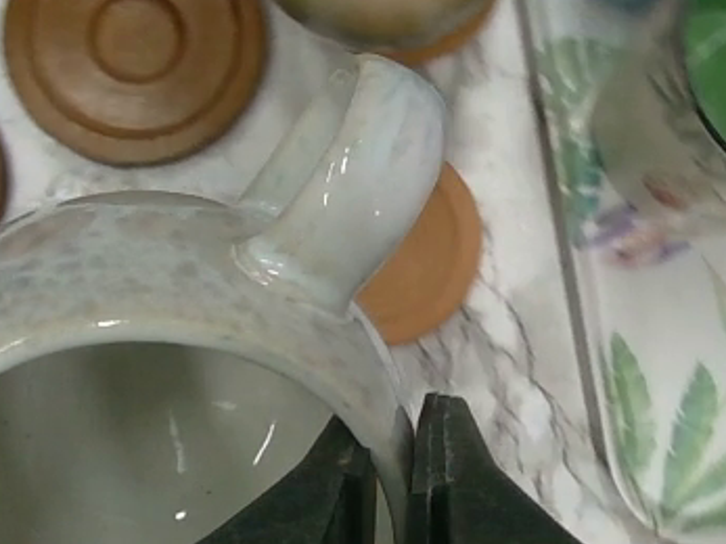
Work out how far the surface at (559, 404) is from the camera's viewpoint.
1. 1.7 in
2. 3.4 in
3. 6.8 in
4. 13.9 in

4

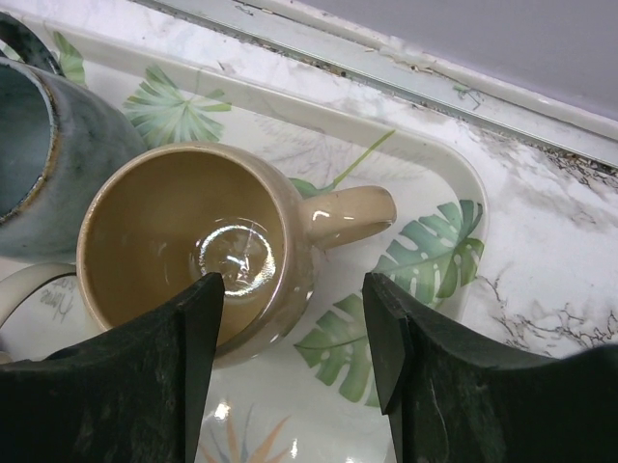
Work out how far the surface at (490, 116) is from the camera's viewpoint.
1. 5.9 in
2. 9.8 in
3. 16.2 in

2

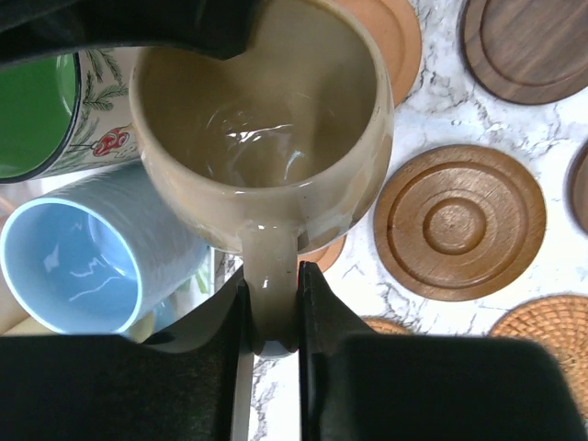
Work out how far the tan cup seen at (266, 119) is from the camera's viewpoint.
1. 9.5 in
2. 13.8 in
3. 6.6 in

3

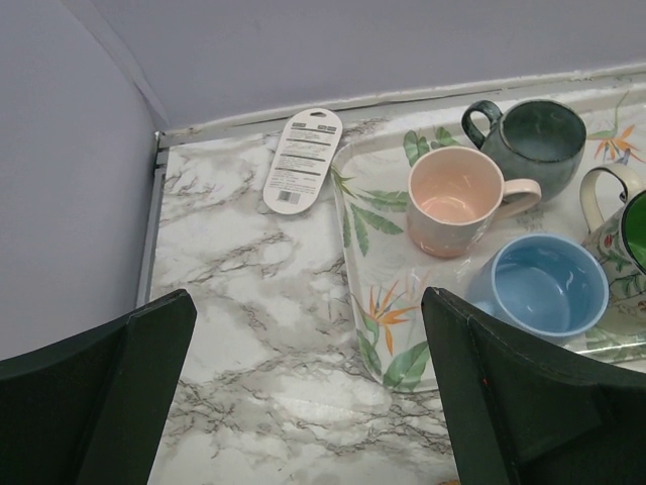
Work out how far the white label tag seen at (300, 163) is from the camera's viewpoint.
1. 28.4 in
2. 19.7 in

2

